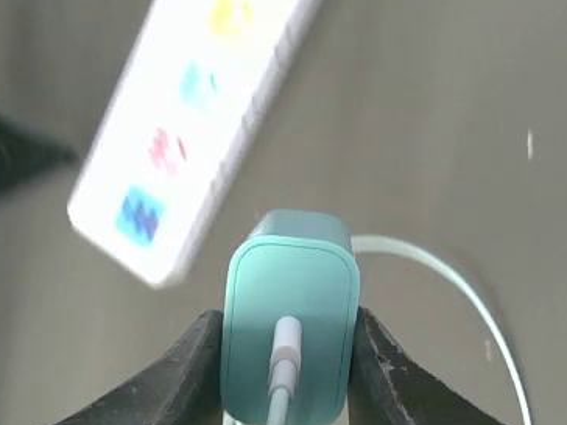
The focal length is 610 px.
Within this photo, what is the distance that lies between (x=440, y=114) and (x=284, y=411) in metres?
0.241

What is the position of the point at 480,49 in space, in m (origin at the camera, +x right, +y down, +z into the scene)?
(0.100, -0.083, 0.310)

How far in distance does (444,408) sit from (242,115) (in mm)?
269

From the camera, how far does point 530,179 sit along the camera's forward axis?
30.2cm

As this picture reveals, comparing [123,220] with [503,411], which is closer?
[503,411]

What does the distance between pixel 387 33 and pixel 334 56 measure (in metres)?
0.032

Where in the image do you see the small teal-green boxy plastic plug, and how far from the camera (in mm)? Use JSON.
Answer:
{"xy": [290, 304], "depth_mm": 127}

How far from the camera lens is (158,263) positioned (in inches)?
14.30

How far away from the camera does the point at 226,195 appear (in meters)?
0.373

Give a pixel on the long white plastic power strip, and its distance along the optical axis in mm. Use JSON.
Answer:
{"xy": [234, 31], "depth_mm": 336}

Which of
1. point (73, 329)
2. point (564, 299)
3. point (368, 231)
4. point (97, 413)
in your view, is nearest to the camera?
point (97, 413)

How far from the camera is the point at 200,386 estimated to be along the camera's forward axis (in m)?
0.101

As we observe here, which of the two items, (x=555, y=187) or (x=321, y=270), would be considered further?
(x=555, y=187)

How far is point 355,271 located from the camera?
12.6cm

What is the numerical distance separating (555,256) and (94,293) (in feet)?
0.958

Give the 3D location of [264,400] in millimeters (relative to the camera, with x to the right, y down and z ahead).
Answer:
(-4, 40, 128)

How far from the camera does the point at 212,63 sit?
13.46 inches

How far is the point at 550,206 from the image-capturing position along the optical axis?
299 millimetres

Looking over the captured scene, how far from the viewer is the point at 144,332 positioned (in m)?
0.402
